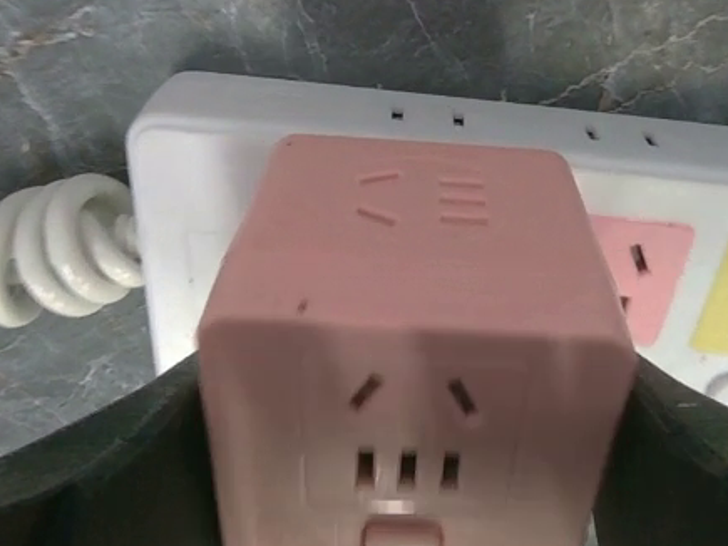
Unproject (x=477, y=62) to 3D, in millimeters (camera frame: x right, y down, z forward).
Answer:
(26, -48, 162)

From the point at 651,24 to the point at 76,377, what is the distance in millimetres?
190

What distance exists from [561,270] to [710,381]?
3.65 inches

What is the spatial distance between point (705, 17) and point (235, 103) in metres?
0.104

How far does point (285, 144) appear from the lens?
0.128 m

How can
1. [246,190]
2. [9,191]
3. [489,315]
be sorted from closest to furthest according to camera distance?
[489,315] < [246,190] < [9,191]

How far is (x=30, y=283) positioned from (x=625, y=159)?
0.132m

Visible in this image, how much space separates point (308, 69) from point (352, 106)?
18 millimetres

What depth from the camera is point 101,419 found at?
0.100m

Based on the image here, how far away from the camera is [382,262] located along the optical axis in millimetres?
102

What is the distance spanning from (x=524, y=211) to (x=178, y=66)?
9.7cm

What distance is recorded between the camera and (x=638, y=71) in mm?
159

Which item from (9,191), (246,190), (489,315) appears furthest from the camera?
(9,191)

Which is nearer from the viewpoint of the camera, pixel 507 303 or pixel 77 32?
pixel 507 303

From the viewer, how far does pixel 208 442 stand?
106 millimetres

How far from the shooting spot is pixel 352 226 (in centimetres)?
10.8

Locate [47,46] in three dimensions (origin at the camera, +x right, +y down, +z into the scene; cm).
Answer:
(-7.2, -5.2, 17.0)

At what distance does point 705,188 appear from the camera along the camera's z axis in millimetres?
142

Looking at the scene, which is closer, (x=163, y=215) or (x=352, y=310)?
(x=352, y=310)

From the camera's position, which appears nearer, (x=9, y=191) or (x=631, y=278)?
(x=631, y=278)

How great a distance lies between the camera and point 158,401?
0.104 metres

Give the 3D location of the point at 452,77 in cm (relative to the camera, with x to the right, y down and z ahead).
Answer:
(2.1, -4.5, 16.5)

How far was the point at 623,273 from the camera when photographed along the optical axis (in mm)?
155
